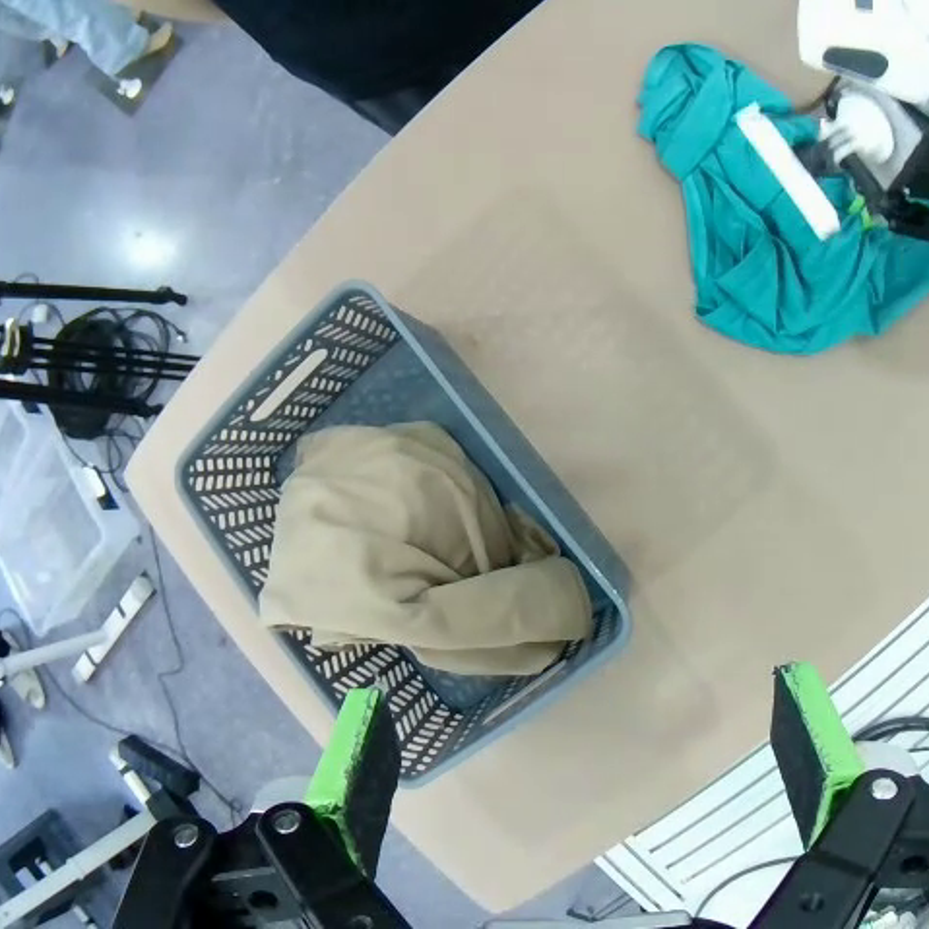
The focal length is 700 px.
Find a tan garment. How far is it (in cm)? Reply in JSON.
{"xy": [400, 549], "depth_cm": 43.6}
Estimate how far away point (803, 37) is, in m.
0.28
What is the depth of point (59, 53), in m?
1.72
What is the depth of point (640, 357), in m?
0.54
